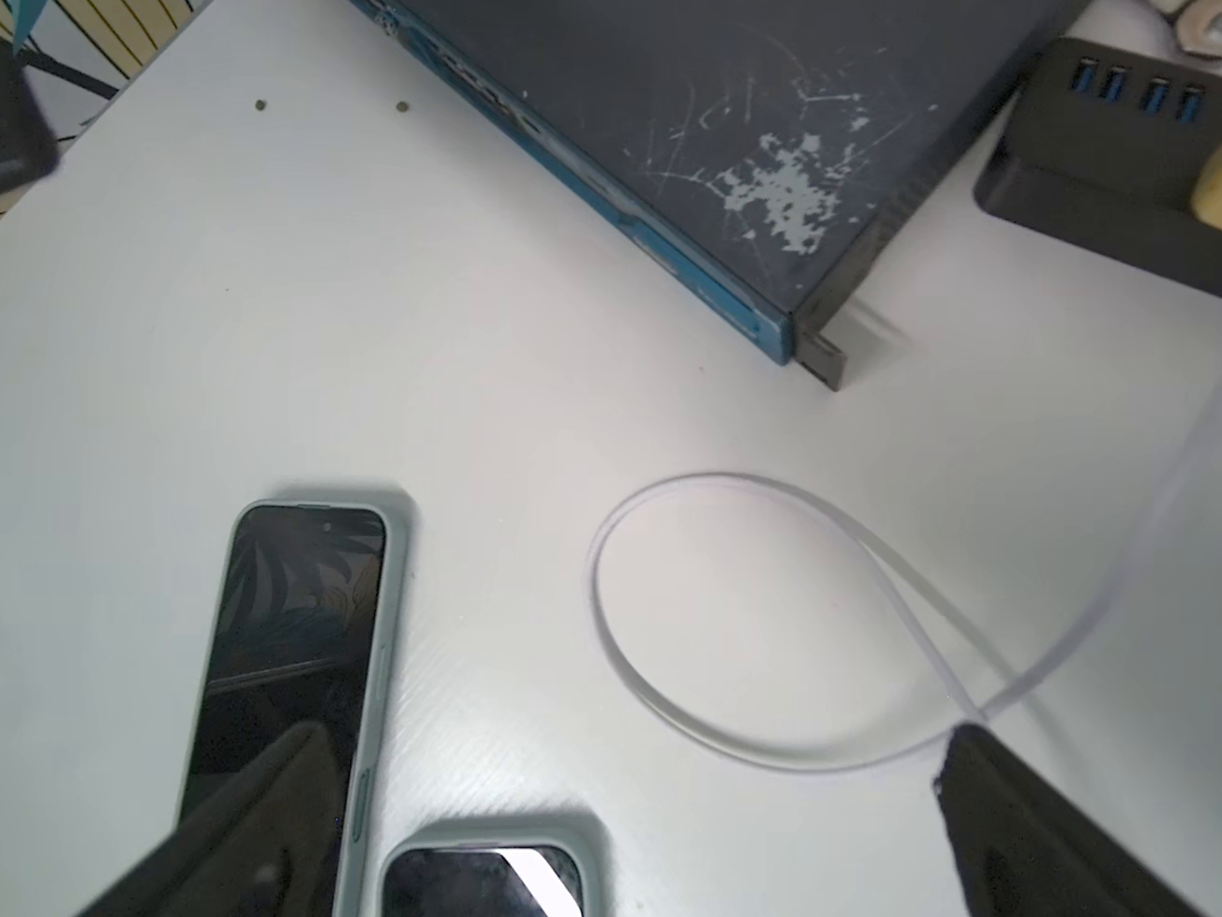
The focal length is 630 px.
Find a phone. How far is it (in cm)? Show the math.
Location: (490, 890)
Endpoints: (381, 893), (602, 893)
Span in pixels = 602 - 381 = 221 px
True span ≈ 7.5 cm
Depth = focal length * true span / span in pixels = 630 * 7.5 / 221 = 21.4 cm
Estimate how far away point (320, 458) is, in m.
0.267
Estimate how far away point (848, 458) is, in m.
0.222
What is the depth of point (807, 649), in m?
0.208
